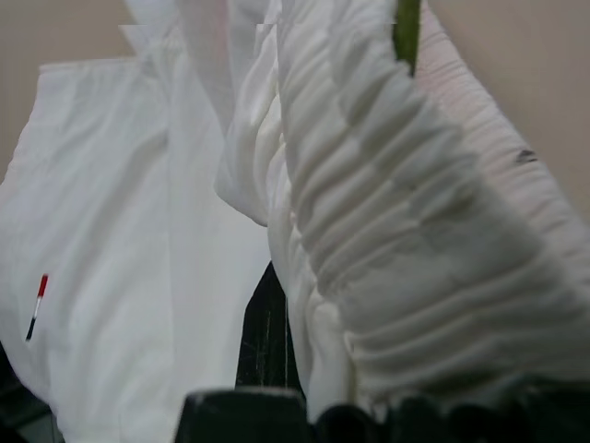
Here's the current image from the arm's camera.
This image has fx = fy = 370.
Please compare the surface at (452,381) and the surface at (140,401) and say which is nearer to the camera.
surface at (452,381)
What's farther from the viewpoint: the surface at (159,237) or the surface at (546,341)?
surface at (159,237)
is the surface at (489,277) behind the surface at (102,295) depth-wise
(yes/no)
no
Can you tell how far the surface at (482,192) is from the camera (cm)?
9.0
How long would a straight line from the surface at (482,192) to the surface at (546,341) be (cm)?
3.6
